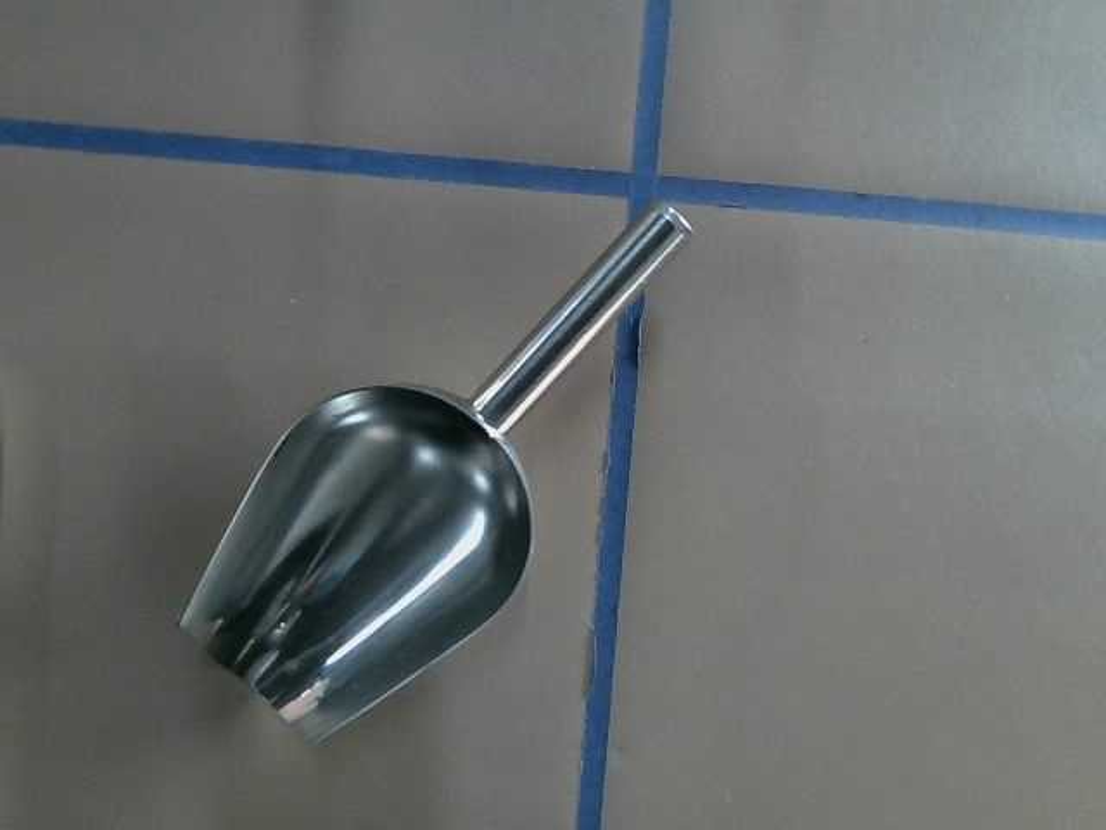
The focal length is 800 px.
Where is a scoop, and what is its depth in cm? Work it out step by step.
Position in the image: (377, 540)
Edges: (238, 675), (688, 225)
Size in pixels = √((688 − 238)² + (675 − 225)²) = 636 px
True size ≈ 23.4 cm
Depth = focal length × true size ÷ size in pixels = 800 × 23.4 ÷ 636 = 29.4 cm
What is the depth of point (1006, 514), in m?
0.326
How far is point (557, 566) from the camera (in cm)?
32.0
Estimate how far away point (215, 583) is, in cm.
29.3
